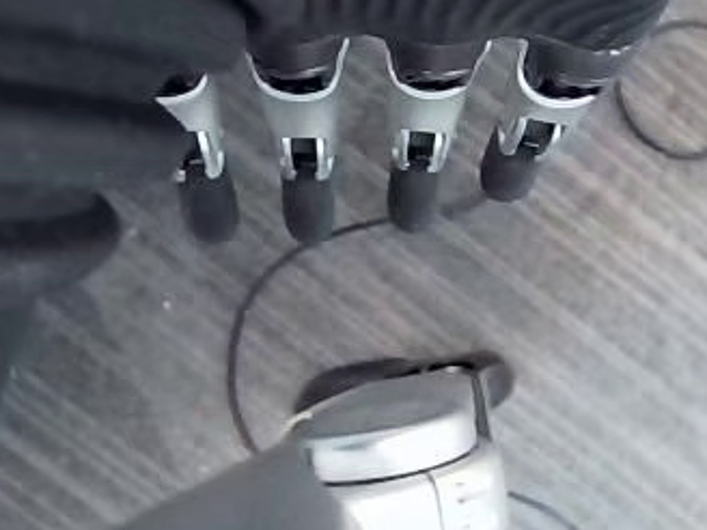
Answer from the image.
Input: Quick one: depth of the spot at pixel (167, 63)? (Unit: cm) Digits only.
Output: 5.8
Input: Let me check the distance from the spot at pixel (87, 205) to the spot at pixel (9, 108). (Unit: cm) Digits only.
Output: 1.3
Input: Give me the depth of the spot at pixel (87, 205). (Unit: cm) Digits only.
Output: 6.1
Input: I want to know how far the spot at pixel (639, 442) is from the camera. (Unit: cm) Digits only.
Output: 53.2
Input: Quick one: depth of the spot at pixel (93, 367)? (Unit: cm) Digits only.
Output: 54.2
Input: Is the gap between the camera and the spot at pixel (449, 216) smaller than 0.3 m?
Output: no
